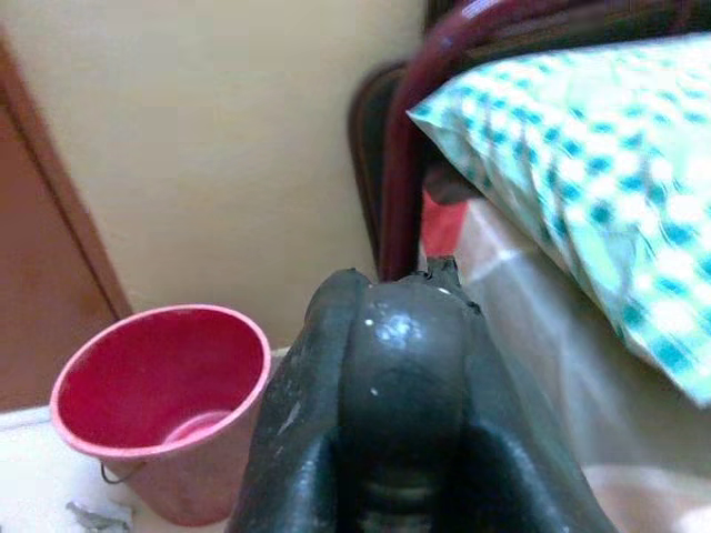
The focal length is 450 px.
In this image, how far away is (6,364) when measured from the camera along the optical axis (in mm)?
839

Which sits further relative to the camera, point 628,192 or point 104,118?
point 104,118

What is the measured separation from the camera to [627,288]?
10.66 inches

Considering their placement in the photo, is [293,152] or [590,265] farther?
[293,152]

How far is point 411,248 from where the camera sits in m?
0.67

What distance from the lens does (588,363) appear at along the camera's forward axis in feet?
1.06

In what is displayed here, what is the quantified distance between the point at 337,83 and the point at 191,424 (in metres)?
0.67

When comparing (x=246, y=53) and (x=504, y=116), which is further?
(x=246, y=53)

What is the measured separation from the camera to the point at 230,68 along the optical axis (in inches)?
23.83

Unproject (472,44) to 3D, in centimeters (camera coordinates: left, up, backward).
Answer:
(-12.8, 24.0, -50.7)

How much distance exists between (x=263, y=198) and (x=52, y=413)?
16.76 inches

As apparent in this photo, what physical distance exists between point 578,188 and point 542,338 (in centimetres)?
12.1

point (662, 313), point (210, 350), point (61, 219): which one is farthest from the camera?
point (210, 350)

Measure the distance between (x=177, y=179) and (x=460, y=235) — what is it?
1.467 feet

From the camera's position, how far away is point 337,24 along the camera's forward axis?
1.948ft

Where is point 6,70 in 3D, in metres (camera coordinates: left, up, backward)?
(0.439, 0.233, -0.560)

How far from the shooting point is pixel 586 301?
0.34 meters

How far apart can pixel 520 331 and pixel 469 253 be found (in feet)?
0.36

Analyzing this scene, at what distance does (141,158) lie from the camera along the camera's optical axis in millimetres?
662

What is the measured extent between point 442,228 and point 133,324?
53.8cm

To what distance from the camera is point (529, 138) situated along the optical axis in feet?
1.25

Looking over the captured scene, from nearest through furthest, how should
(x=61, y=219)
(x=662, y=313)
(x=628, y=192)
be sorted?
(x=662, y=313)
(x=628, y=192)
(x=61, y=219)

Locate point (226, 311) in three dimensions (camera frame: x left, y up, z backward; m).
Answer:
(0.221, -0.089, -0.752)
